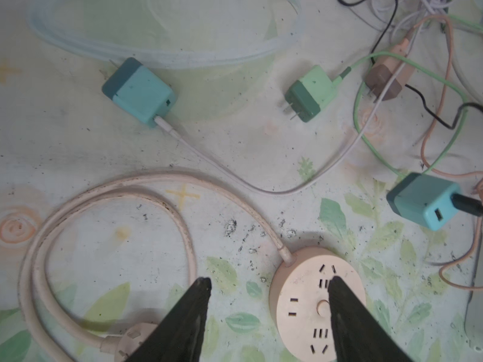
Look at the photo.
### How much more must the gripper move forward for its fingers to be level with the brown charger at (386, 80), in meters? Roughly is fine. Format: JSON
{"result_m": 0.21}

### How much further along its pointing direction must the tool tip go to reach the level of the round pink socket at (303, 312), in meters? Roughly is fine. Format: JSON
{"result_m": 0.06}

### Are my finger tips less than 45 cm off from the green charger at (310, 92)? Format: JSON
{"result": true}

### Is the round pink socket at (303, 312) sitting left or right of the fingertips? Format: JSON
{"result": "right"}

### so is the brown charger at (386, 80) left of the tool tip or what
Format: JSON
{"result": false}

